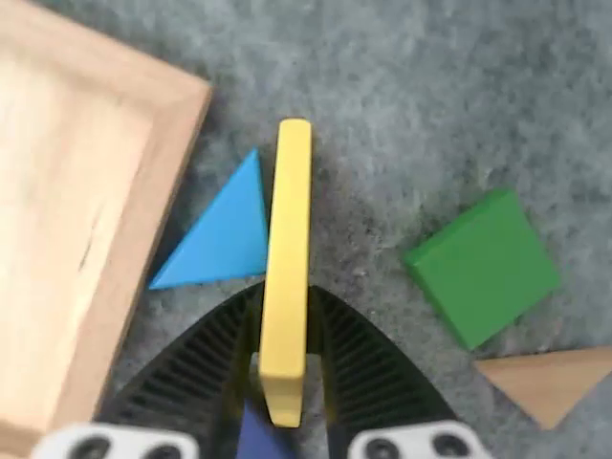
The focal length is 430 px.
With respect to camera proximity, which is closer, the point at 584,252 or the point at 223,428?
the point at 223,428

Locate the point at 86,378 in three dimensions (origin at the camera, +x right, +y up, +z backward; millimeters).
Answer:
(-64, -42, -122)

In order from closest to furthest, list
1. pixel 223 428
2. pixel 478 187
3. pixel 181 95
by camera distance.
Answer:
pixel 223 428
pixel 181 95
pixel 478 187

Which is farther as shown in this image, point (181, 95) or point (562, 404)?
point (562, 404)

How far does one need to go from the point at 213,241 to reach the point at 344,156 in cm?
4.6

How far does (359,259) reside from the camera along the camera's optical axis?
0.136 meters

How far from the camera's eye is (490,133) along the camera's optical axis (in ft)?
0.438

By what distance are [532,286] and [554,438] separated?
65 millimetres

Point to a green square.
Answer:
(480, 267)

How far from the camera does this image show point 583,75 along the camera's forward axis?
0.133 m

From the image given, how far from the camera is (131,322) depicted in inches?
5.12

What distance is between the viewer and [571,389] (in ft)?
0.489

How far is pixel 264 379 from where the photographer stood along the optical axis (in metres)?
0.100

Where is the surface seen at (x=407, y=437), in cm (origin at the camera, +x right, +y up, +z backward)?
(1.6, -3.5, -7.4)

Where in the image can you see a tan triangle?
(545, 378)

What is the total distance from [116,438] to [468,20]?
135 mm

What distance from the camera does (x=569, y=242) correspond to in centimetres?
14.3

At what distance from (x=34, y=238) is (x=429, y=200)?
114 millimetres

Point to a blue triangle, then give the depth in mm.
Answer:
(225,234), 121 mm

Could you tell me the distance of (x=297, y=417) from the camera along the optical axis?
12.6 centimetres
